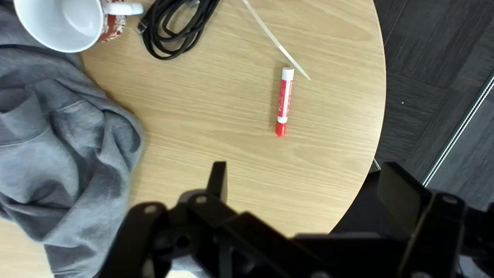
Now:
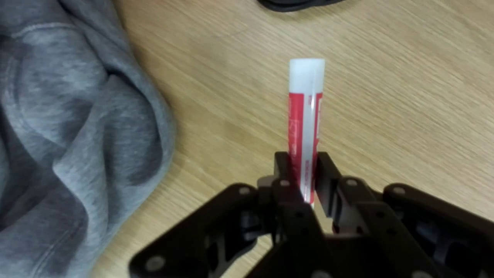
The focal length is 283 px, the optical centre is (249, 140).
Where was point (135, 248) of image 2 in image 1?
[145, 181]
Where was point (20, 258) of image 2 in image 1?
[100, 194]
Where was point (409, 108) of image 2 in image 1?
[240, 81]
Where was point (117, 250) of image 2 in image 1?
[135, 186]
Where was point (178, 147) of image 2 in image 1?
[145, 129]
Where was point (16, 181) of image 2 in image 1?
[83, 167]
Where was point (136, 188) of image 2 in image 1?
[134, 153]
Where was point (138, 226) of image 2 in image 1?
[141, 172]
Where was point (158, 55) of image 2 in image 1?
[118, 91]
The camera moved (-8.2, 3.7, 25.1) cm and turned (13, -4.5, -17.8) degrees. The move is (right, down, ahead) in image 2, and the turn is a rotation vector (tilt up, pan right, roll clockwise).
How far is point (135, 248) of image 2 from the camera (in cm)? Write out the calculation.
In image 1: (145, 181)
Lens distortion: small
Without the rotation = (145, 181) rotated by (-13, 4.5, 17.8) degrees = (148, 215)
Shift in y = 215 - 248 = -33 px
Pixels from centre = 215 - 140 = 75 px
Depth = (focal length * move down - pixels from centre * move ahead) / shift = (283 * 3.7 - 75 * 25.1) / (-33) = (1047.1 - 1882.5) / (-33) = -835.4 / (-33) = 25.3 cm
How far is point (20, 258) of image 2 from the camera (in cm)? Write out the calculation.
In image 1: (100, 194)
Lens distortion: small
Without the rotation = (100, 194) rotated by (-13, 4.5, 17.8) degrees = (101, 213)
Shift in x = 101 - 20 = 81 px
Pixels from centre = 101 - 249 = -148 px
Depth = (focal length * move right - pixels from centre * move ahead) / shift = (283 * (-8.2) - (-148) * 25.1) / 81 = (-2320.6 - (-3714.8)) / 81 = 1394.2 / 81 = 17.2 cm
